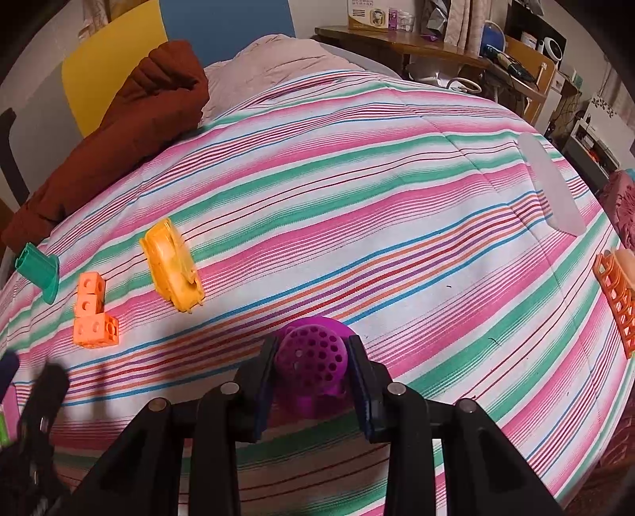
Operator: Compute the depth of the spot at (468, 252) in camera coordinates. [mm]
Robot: 147 mm
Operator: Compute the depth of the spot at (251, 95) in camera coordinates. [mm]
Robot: 305 mm
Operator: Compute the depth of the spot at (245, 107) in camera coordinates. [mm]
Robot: 259 mm
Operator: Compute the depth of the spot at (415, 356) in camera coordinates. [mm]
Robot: 122 mm
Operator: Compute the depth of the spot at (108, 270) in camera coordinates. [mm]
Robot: 161 mm
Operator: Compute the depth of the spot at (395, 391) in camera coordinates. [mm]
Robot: 75 mm
